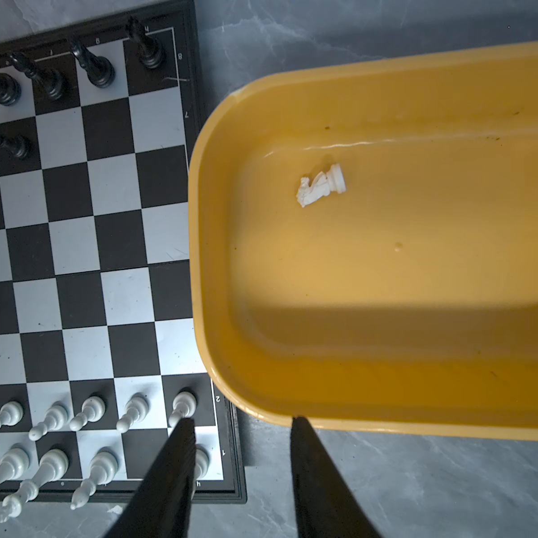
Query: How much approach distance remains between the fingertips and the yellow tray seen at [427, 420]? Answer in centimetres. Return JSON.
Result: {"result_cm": 3.4}
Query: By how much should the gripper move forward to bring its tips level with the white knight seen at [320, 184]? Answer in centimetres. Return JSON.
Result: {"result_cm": 13.3}
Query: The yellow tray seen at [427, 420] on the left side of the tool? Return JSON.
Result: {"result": false}
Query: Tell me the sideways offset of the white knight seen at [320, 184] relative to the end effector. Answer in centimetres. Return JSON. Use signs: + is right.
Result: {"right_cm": 5.3}
